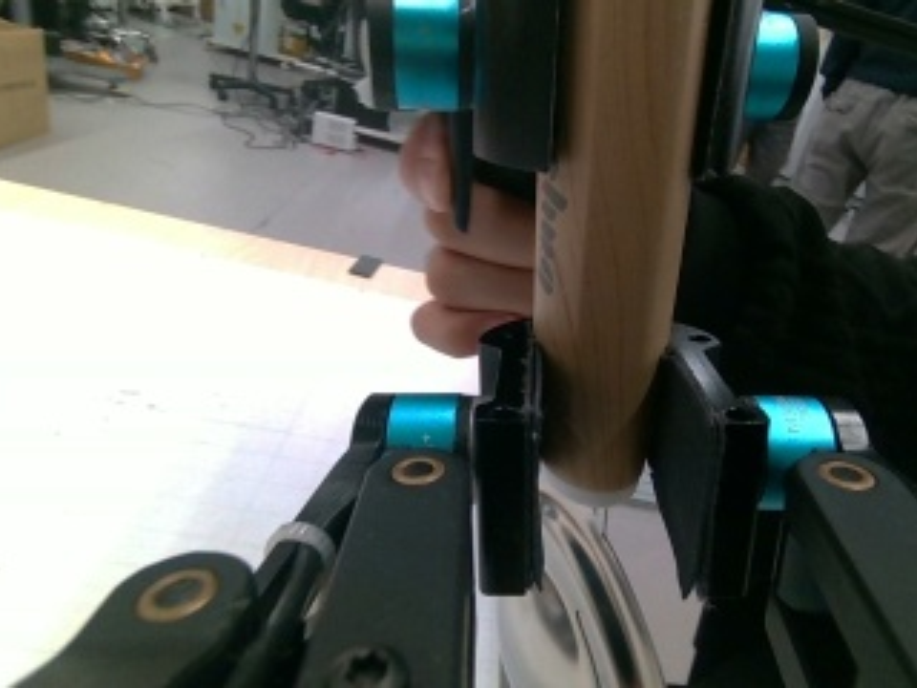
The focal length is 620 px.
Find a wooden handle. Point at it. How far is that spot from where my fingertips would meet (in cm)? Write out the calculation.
Where the fingertips would meet: pixel (586, 385), depth ≈ 11.4 cm
Wooden handle: pixel (614, 184), depth ≈ 8.0 cm
Forward = object depth − fingertip depth = 8.0 − 11.4 = -3.4 cm
Right of the fingertips ≈ 0.1 cm
Down from the fingertips ≈ -2.8 cm
Straight-line distance = √(forward² + right² + down²) = √((-3.4)² + 0.1² + (-2.8)²) = 4.4 cm
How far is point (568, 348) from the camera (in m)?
0.092
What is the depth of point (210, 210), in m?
2.126
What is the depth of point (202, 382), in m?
0.363
